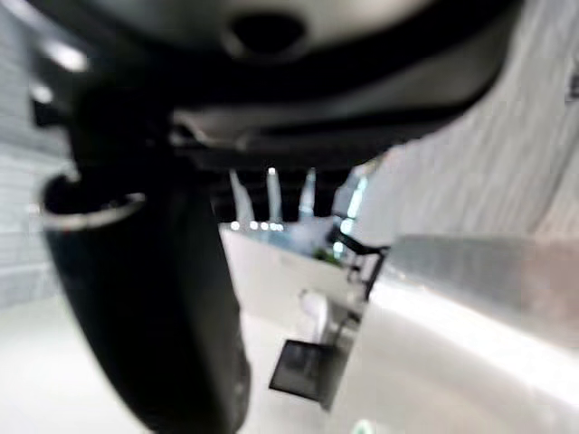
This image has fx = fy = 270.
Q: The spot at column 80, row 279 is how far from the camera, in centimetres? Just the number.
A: 5.5
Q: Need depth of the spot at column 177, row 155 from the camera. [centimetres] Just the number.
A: 6.3
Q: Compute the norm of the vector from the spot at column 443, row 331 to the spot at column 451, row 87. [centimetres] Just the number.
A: 36.2
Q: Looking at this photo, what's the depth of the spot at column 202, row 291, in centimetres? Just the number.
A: 7.2
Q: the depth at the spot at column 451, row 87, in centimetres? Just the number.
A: 4.7
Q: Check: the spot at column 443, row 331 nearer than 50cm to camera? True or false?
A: true
